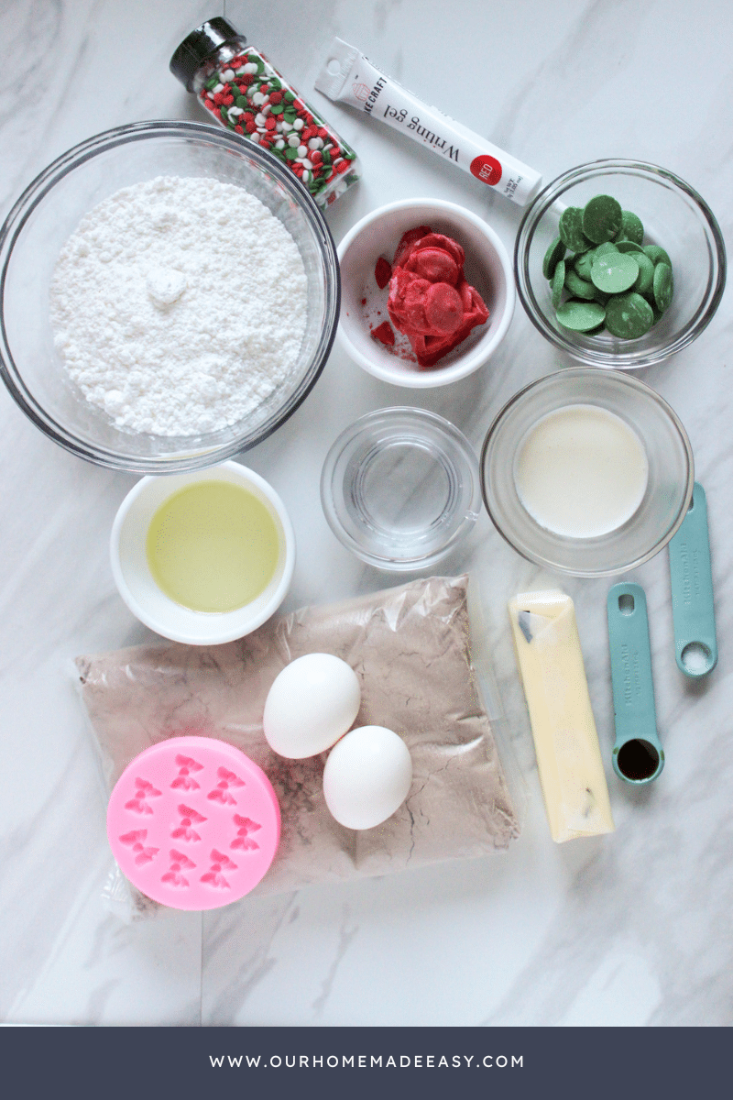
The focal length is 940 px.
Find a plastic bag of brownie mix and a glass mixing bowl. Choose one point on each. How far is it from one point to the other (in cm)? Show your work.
Plastic bag of brownie mix: at (392, 695), depth: about 44.6 cm
Glass mixing bowl: at (655, 490), depth: about 44.6 cm
Offset in the image plane: about 15.7 cm
Depth offset = 44.6 - 44.6 = 0.0 cm
Total distance = sqrt(offset in the image plane^2 + depth offset^2) = sqrt(15.7^2 + 0.0^2) = 15.7 cm
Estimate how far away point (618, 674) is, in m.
0.47
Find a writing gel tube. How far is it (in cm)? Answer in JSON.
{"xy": [423, 122], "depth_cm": 44.7}
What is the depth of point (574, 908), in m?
0.48
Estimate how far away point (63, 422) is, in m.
0.43
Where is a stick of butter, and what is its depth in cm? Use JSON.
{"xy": [560, 714], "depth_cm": 45.2}
